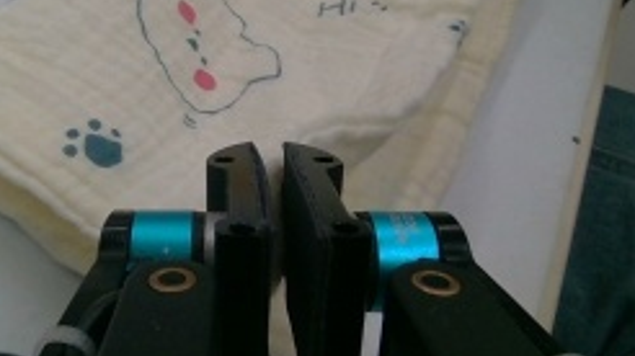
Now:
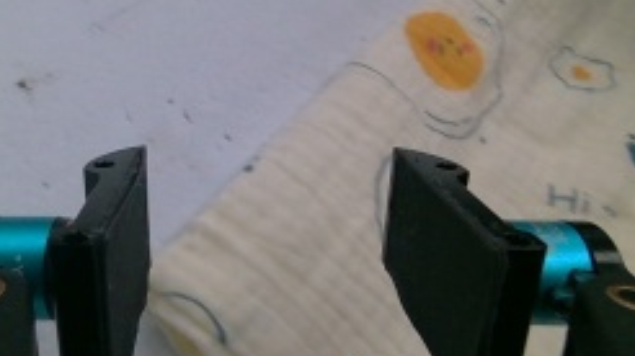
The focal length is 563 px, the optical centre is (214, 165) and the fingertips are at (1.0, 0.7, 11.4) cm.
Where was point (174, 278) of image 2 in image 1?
out of view
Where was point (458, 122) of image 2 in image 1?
out of view
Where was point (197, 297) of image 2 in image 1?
out of view
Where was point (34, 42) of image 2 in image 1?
out of view
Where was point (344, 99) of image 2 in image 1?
out of view
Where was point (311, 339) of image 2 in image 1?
[45, 101]
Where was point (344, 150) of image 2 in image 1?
out of view
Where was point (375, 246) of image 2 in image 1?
[135, 38]
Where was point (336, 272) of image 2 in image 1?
[88, 56]
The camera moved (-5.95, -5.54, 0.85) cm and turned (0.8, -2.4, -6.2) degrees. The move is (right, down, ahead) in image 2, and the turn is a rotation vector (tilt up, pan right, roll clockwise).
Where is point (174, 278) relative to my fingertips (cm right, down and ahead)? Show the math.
In image 1: out of view, so can't triangulate
Depth by eye ≈ 14.1 cm
Right of the camera = (x - centre x) · depth / focal length = (174 - 214) · 14.1 / 563 = -1.0 cm
Down from the camera = (y - centre y) · depth / focal length = (278 - 165) · 14.1 / 563 = 2.8 cm
From the fingertips = (right, down, depth) - fingertips = (-1.0, 2.8, 14.1) - (1.0, 0.7, 11.4) = (-2.0, 2.1, 2.7) cm
If I closed now, would that point be between the fingertips? no
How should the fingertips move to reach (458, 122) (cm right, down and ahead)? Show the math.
In image 1: out of view, so can't triangulate
Depth by eye ≈ 21.4 cm
Right of the camera = (x - centre x) · depth / focal length = (458 - 214) · 21.4 / 563 = 9.3 cm
Down from the camera = (y - centre y) · depth / focal length = (122 - 165) · 21.4 / 563 = -1.6 cm
From the fingertips = (right, down, depth) - fingertips = (9.3, -1.6, 21.4) - (1.0, 0.7, 11.4) = (8.3, -2.3, 10.0) cm
If I closed now, would that point be between the fingertips? no
